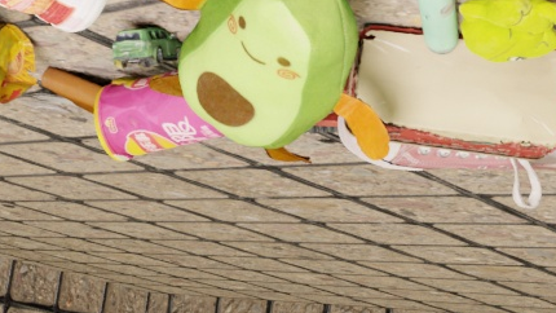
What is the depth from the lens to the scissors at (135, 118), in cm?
135.9
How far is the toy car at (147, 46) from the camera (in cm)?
105.2
